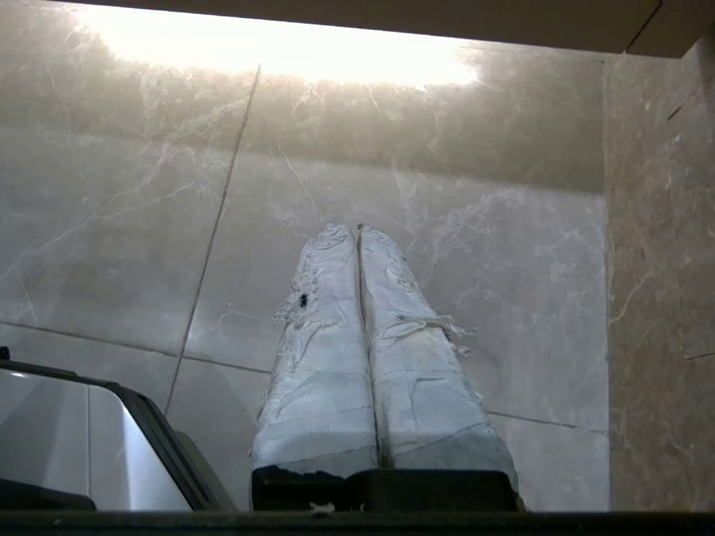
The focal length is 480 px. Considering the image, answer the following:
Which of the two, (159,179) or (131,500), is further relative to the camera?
(159,179)

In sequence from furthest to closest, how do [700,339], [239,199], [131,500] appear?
1. [239,199]
2. [700,339]
3. [131,500]

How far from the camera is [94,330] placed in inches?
25.38

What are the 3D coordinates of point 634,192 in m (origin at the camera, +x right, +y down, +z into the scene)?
(0.362, -0.099, 0.666)

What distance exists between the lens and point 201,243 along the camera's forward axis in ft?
2.27

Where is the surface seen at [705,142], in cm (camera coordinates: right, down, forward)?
(36.7, -13.3, 54.3)

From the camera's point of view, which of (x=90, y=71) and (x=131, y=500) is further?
(x=90, y=71)

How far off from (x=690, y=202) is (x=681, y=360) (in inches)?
6.70

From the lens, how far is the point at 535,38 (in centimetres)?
56.8

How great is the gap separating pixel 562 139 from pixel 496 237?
202 mm

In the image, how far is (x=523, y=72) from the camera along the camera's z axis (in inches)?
31.86

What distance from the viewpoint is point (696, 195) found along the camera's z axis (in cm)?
54.3

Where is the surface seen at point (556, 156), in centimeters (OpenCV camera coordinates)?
(29.8, -16.8, 75.5)

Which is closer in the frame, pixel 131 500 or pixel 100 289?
pixel 131 500

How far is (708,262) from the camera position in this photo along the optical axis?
0.51 m

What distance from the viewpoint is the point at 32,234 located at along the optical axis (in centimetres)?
69.2

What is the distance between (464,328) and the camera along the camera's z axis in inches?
26.03

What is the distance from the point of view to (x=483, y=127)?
2.523 ft

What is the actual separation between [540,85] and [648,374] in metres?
0.47

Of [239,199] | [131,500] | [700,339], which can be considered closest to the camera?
[131,500]

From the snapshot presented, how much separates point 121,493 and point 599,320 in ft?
1.97

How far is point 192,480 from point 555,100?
749 mm

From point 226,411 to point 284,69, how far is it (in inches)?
21.75
